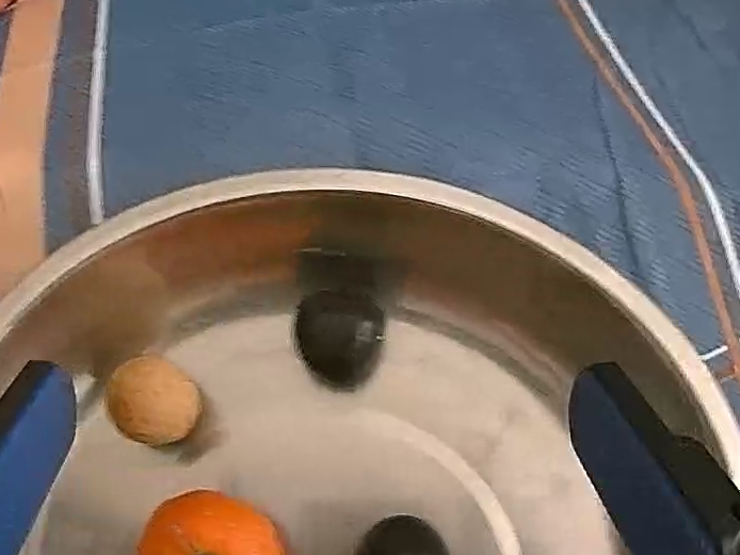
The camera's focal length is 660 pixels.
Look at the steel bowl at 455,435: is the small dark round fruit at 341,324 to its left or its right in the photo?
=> left
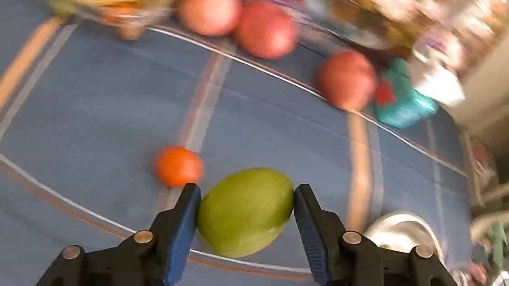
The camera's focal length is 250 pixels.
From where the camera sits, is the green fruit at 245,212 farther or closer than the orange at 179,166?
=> closer
